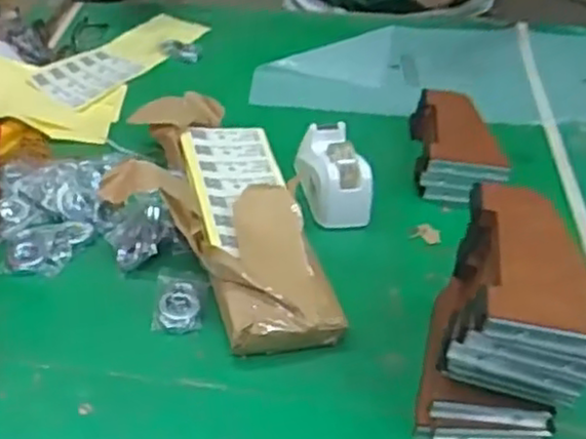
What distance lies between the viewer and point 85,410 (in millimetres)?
528

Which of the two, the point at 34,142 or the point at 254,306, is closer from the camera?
the point at 254,306

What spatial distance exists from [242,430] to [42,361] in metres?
0.173

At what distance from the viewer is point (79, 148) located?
81.1 centimetres

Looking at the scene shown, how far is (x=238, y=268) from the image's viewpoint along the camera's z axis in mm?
613

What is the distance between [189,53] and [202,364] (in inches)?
21.72

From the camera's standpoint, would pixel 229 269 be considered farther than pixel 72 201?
No

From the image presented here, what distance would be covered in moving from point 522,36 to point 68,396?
0.855 metres

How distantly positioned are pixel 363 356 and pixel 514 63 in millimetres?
611

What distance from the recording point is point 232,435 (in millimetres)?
529

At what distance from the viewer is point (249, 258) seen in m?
0.633

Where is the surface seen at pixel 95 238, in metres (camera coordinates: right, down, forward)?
(-0.190, 0.018, 0.685)

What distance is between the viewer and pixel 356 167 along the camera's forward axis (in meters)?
0.732

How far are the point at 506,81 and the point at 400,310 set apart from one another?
49.9cm

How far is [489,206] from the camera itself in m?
0.552

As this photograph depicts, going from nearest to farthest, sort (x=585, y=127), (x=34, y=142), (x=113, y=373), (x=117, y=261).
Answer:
(x=113, y=373) < (x=117, y=261) < (x=34, y=142) < (x=585, y=127)

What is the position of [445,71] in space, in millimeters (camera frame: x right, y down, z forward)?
(202, -198, 1062)

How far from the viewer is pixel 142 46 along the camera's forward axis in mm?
1025

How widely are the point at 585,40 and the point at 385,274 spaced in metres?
0.619

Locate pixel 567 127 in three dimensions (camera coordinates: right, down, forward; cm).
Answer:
(32.3, -10.6, 95.1)

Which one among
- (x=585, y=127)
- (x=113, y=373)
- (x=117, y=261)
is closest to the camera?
(x=113, y=373)

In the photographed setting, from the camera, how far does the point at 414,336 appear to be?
62.1cm

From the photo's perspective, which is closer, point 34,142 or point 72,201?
point 72,201
